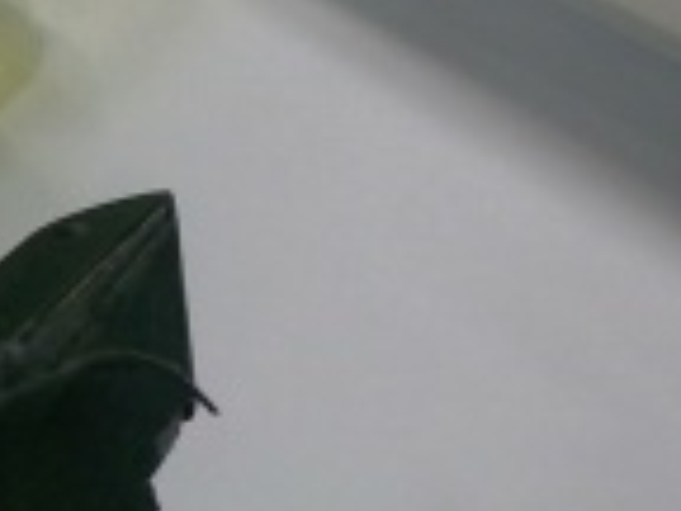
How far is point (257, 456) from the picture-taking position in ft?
0.874

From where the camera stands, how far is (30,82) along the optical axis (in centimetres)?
37.2

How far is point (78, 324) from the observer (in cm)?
7.9

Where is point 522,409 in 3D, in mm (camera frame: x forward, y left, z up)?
(248, -45, -37)

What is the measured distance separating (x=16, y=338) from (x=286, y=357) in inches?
8.11

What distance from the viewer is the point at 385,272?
283 mm

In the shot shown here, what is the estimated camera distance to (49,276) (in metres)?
0.082

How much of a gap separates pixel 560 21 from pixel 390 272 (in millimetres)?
97

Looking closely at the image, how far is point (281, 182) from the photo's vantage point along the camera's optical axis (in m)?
0.312

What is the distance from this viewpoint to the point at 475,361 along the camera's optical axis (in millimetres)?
259

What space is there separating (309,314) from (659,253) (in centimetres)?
9.5

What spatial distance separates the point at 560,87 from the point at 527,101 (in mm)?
11

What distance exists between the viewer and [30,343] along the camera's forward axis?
74 millimetres

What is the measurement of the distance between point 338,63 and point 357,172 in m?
0.046

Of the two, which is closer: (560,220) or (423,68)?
(560,220)

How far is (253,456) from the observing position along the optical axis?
267 mm

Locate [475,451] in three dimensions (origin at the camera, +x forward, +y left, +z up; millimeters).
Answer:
(247, -33, -47)

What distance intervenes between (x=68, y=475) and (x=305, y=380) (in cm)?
19.7

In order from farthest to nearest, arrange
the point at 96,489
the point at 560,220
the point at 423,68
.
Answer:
the point at 423,68, the point at 560,220, the point at 96,489

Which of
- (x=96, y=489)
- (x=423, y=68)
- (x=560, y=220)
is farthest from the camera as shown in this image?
(x=423, y=68)

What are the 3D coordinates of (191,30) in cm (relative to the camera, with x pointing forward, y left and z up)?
(36.1, 4.9, 7.7)
